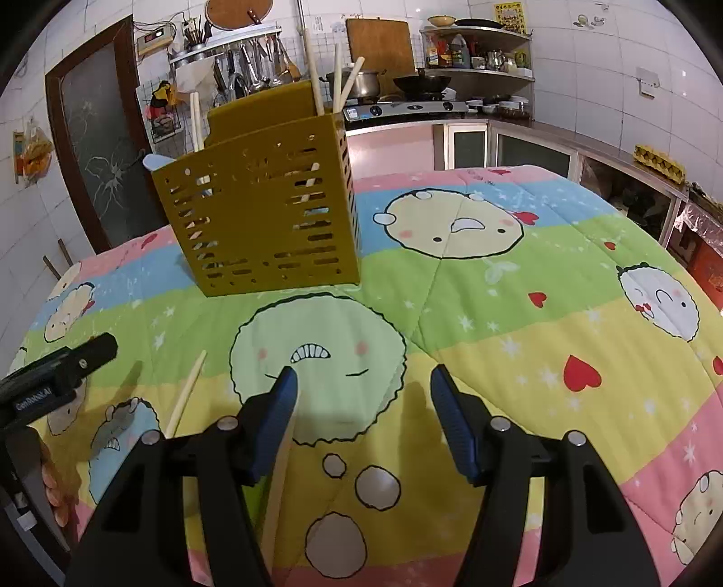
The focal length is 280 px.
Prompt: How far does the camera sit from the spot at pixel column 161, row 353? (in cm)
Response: Its depth is about 18 cm.

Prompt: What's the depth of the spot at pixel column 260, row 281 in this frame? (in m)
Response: I'd say 0.22 m.

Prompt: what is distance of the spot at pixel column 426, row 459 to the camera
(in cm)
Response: Around 11 cm.

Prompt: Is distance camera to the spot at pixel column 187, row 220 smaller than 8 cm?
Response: Nope.

